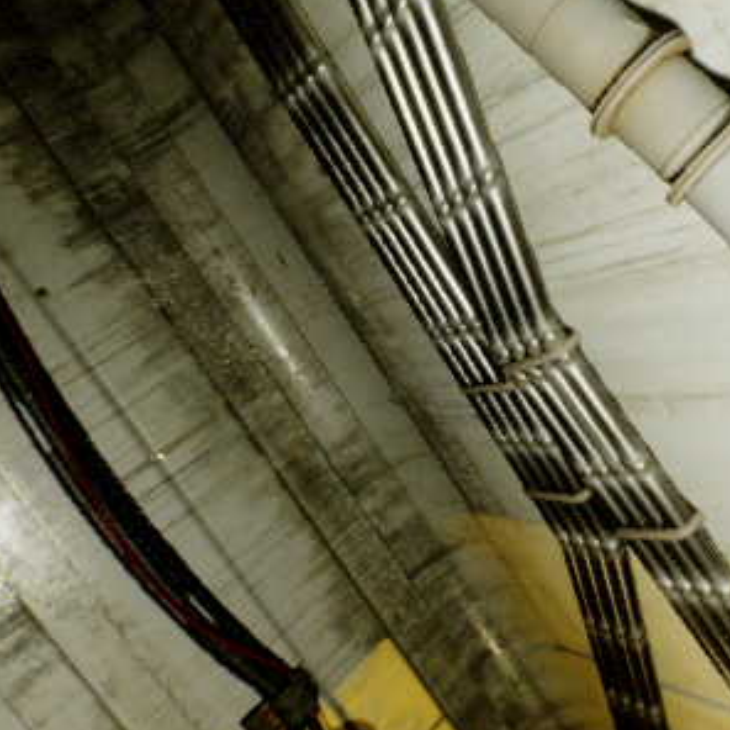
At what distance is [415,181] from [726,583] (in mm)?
1973

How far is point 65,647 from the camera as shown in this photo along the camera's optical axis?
166 inches

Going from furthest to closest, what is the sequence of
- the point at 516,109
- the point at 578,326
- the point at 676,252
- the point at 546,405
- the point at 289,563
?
the point at 289,563
the point at 546,405
the point at 578,326
the point at 516,109
the point at 676,252

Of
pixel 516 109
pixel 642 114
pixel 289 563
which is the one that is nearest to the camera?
pixel 642 114

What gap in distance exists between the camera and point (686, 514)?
9.54 ft

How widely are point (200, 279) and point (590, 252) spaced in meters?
2.57

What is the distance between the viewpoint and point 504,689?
17.1ft

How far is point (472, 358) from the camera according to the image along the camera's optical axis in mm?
3406

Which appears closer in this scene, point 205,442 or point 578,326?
point 578,326

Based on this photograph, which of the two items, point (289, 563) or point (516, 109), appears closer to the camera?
point (516, 109)

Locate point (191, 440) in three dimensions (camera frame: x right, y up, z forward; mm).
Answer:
(-893, -378, 4498)

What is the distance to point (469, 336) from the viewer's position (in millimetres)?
3357

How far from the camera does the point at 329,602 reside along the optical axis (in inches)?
188

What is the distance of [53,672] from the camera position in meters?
4.20

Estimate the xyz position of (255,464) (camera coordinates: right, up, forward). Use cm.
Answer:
(-57, -53, 464)

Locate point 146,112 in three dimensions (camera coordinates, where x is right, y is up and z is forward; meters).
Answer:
(-1.15, 1.39, 4.39)

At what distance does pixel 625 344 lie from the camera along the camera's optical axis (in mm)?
2737

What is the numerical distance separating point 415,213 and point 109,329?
1971 mm

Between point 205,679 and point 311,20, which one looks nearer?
point 311,20

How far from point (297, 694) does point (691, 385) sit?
295 centimetres

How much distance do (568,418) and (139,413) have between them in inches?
93.0

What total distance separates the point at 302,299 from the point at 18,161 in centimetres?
157

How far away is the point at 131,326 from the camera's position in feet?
14.4
